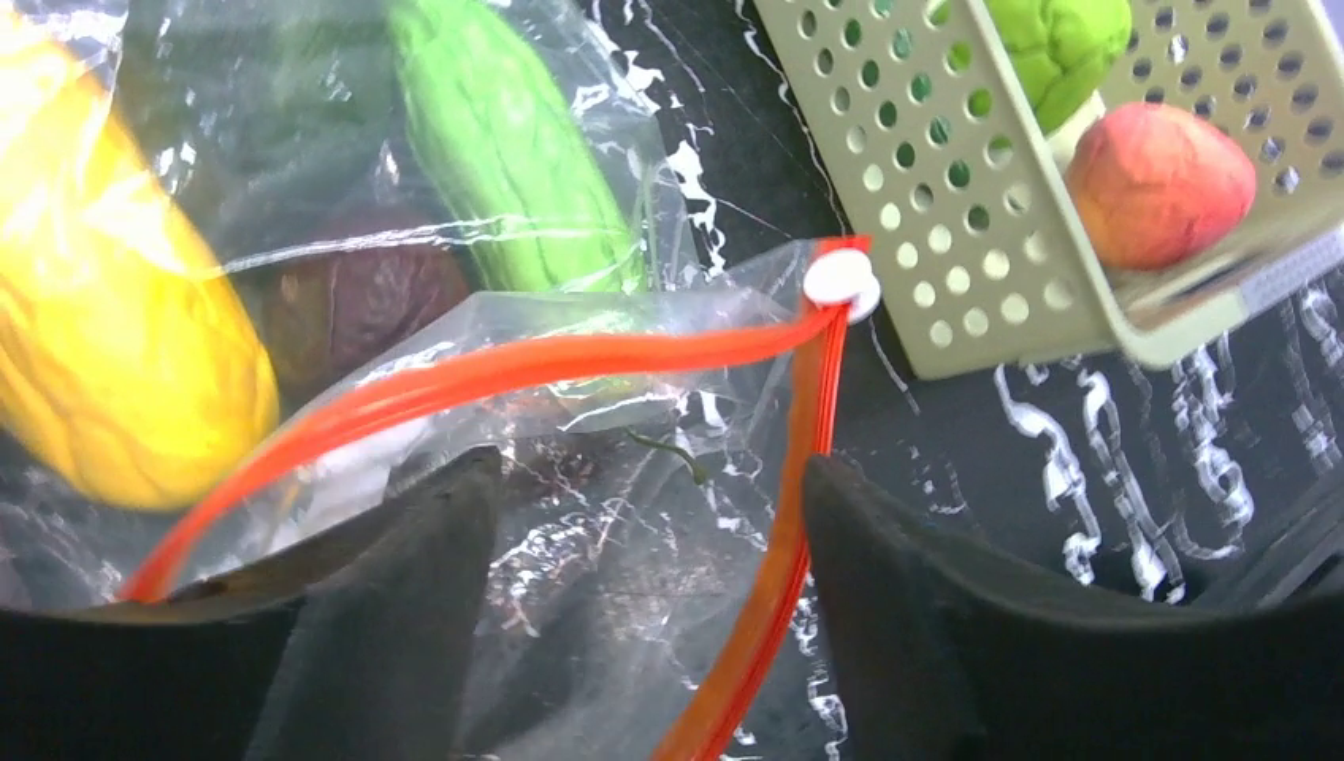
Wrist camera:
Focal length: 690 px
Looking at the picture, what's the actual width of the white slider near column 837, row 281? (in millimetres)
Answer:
16 mm
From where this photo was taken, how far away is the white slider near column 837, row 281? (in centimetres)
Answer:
13.7 cm
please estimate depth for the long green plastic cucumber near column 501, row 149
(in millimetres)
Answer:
163 mm
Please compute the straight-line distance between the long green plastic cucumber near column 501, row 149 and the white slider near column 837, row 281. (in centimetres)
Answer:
8.6 cm
